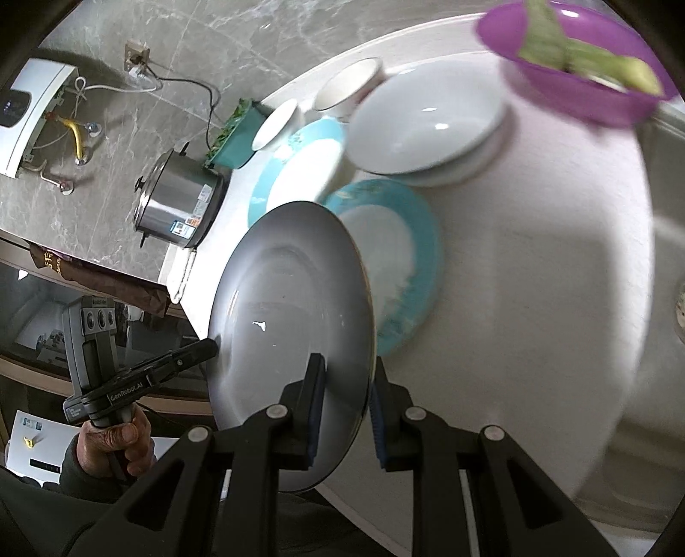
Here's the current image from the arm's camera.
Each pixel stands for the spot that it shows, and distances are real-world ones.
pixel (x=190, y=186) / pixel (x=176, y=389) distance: 1.39 m
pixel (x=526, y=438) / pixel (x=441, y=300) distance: 0.11 m
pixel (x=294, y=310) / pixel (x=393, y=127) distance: 0.22 m
